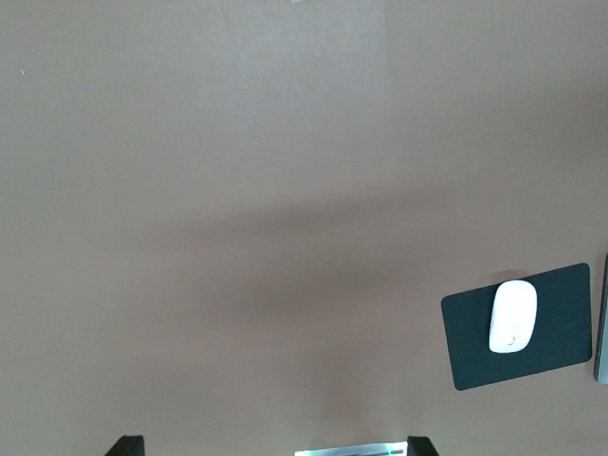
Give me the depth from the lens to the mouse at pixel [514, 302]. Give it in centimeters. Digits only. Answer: 59.6
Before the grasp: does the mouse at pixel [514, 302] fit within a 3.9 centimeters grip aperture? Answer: no
